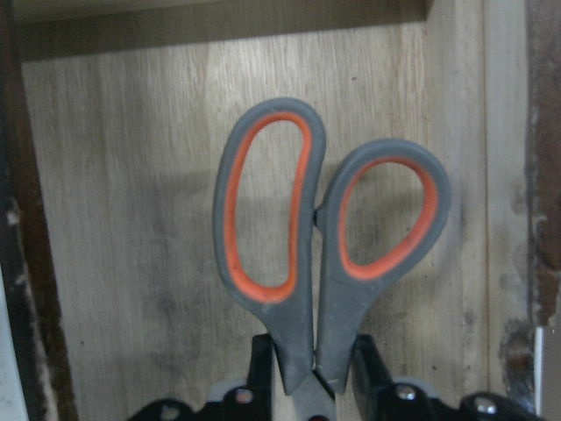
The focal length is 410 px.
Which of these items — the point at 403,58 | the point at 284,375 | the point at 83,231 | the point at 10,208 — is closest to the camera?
the point at 10,208

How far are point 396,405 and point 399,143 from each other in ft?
0.24

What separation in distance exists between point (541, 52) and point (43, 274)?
0.524 ft

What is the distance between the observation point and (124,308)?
0.679 feet

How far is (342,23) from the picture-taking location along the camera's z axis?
18.1cm

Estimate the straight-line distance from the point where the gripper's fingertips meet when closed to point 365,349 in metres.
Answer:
0.03

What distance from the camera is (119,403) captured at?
0.21m

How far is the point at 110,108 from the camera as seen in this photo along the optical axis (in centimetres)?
19.4

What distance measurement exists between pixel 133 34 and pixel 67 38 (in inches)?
1.26

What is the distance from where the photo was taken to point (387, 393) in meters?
0.11

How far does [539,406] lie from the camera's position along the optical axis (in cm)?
14.3

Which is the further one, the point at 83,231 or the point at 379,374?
the point at 83,231

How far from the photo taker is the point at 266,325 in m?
0.14

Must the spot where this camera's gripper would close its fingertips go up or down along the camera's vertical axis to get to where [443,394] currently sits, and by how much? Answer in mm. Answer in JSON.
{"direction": "down", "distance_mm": 30}

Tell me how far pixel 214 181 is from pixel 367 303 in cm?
9.6

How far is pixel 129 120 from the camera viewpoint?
0.637 ft

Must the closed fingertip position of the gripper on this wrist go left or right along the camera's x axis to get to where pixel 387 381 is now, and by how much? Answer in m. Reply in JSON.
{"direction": "right", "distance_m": 0.019}

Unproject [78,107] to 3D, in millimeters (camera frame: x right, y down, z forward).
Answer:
(-98, -50, 195)

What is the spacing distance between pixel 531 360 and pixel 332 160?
110 mm

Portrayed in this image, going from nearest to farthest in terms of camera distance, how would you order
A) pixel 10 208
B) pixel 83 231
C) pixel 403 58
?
pixel 10 208 < pixel 403 58 < pixel 83 231

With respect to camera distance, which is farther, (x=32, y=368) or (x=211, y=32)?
(x=211, y=32)

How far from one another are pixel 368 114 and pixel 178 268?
0.386 ft

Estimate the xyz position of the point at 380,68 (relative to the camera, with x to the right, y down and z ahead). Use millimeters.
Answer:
(45, -64, 183)

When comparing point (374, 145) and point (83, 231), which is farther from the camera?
point (83, 231)

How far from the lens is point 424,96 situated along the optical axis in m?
0.18

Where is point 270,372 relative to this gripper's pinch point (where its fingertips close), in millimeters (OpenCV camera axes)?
(-16, -7, -31)

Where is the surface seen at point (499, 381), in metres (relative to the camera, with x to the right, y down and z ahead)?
(0.080, 0.062, 0.148)
